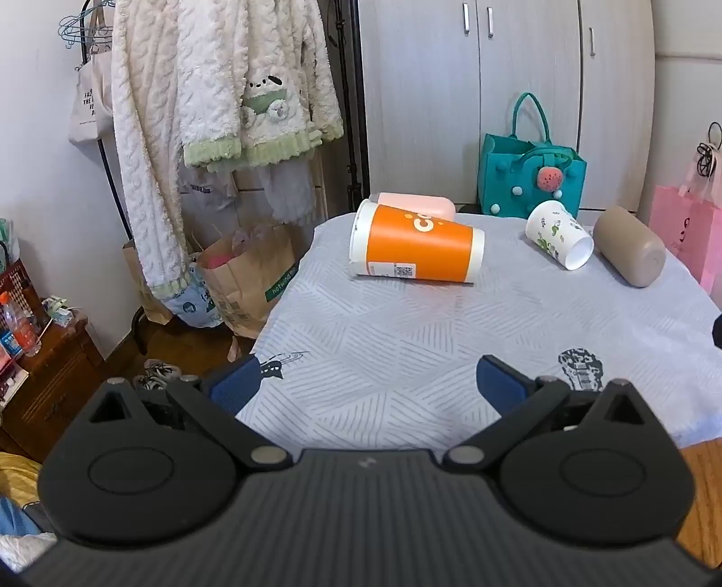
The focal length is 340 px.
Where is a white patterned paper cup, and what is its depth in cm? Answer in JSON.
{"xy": [560, 235], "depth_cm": 36.8}
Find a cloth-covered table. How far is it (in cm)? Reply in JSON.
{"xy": [406, 342], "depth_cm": 29.5}
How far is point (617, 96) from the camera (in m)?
0.75
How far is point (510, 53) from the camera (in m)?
0.75
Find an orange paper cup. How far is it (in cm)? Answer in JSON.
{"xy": [417, 244], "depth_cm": 33.6}
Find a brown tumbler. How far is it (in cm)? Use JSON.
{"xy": [629, 246], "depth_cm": 32.4}
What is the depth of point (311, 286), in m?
0.37
